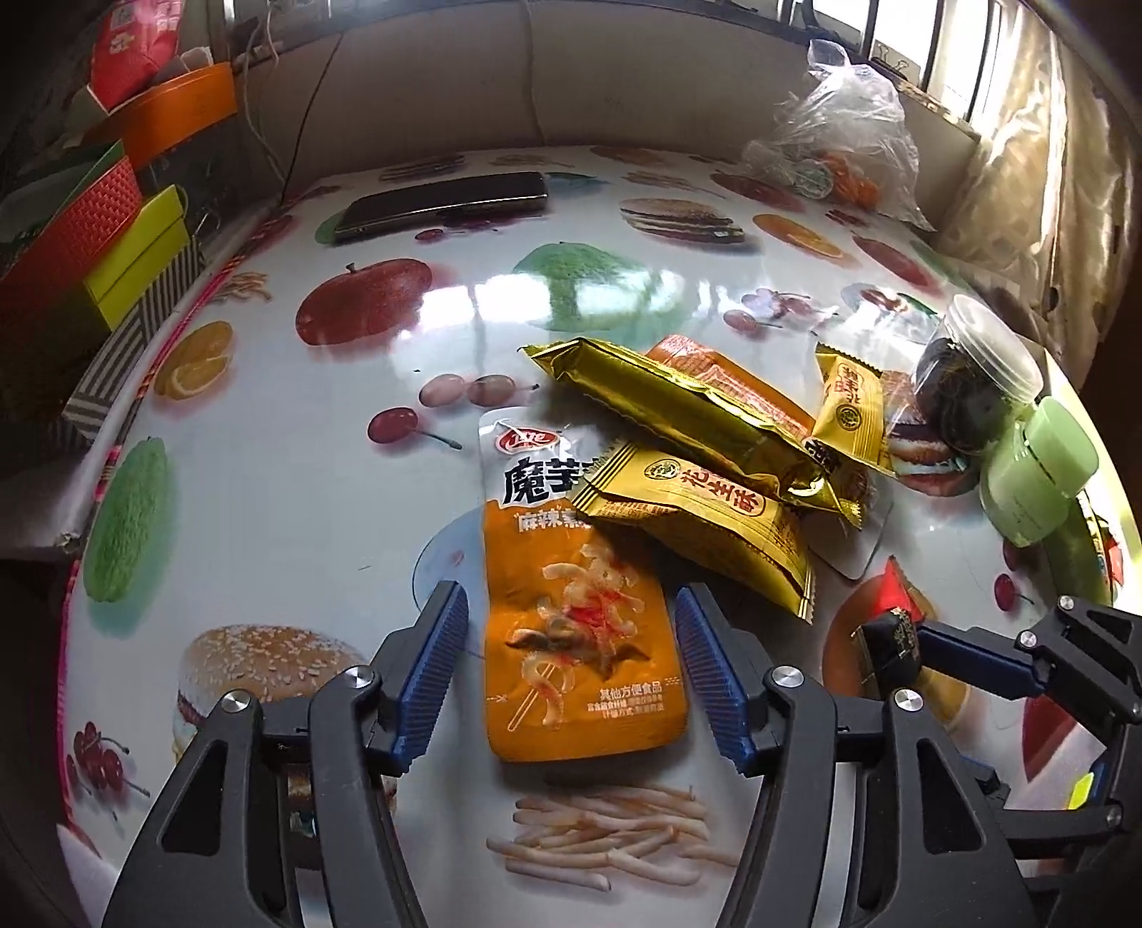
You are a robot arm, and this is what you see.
[INFO] gripper opening for the orange pouch at (580,659): 4.9cm.
[INFO] d(the orange pouch at (580,659), the phone at (493,195)): 30.9cm.
[INFO] greater camera distance (the orange pouch at (580,659), the phone at (493,195)): The phone.
